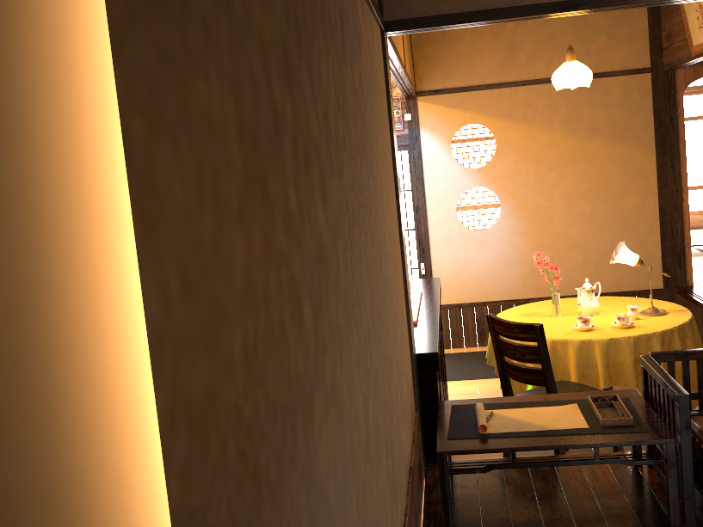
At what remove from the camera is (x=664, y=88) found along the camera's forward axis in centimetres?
684

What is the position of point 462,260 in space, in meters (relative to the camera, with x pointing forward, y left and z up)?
(7.29, -1.06, 0.03)

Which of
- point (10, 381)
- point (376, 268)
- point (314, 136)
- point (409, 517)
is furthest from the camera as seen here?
point (409, 517)

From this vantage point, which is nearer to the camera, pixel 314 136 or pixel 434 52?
pixel 314 136

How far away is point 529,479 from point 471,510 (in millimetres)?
377

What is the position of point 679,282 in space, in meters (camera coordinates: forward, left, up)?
(7.07, -3.07, -0.18)

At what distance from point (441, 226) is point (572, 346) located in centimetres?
281

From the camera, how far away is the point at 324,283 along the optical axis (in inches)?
52.1

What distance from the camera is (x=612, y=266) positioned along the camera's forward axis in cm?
713

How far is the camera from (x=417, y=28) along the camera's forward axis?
10.8 feet

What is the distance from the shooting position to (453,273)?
732 cm

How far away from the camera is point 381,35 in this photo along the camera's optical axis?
3.23m

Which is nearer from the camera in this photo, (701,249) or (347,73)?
(347,73)

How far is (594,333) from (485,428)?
76.6 inches

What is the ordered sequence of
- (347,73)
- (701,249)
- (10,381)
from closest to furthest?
(10,381) → (347,73) → (701,249)

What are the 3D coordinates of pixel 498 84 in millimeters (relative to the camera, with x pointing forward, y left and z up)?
(7008, -1368, 1664)

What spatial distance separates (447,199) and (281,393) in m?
6.40

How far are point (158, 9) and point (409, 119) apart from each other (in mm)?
6636

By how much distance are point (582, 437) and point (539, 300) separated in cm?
446

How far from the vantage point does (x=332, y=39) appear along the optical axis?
5.50 feet

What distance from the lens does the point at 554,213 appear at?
7124mm

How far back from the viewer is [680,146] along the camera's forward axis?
272 inches

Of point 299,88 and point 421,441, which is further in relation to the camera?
point 421,441
